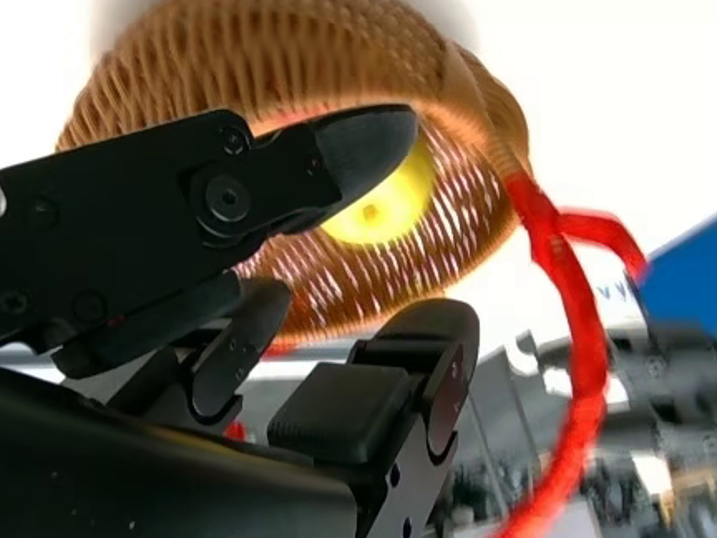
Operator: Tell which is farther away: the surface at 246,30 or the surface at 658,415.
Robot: The surface at 658,415.
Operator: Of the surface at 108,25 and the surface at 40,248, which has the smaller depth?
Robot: The surface at 40,248.
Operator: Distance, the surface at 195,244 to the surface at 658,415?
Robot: 10.1 inches.
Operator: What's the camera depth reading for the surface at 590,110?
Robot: 15.2 inches.
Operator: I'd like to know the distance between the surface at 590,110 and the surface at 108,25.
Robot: 10.4 inches.
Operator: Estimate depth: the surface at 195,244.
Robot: 3.4 inches.
